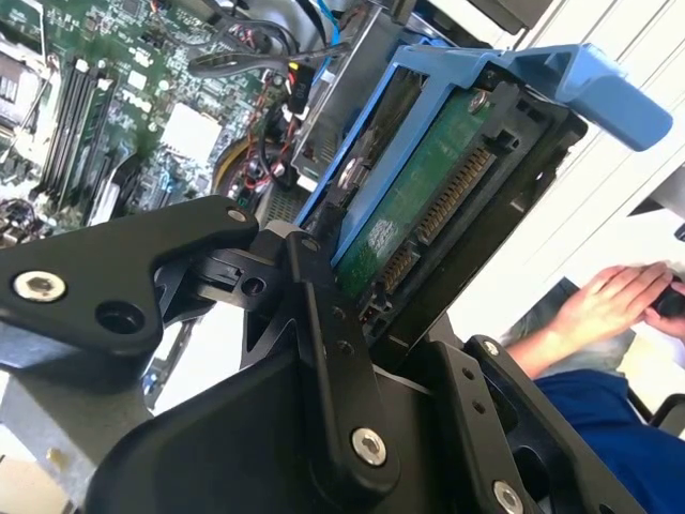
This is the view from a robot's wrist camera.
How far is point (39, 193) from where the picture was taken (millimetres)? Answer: About 414mm
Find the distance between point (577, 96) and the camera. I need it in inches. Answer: About 3in
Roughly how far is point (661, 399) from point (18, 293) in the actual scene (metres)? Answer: About 1.42m
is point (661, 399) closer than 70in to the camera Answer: Yes
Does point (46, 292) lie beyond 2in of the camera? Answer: Yes
